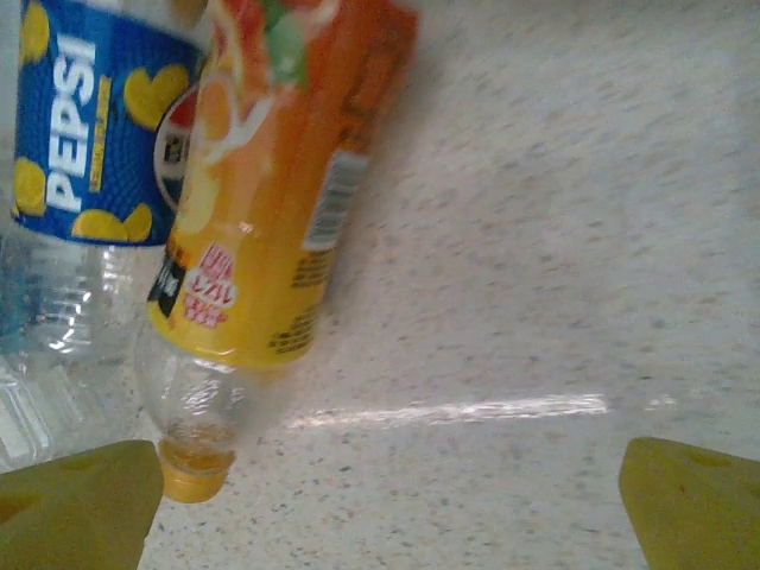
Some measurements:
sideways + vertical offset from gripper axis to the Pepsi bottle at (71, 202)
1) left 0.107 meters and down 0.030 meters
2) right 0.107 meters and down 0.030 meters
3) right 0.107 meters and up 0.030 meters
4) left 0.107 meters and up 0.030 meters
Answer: 4) left 0.107 meters and up 0.030 meters
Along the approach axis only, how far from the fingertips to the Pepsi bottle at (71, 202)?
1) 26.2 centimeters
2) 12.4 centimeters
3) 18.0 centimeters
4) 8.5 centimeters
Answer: 4) 8.5 centimeters
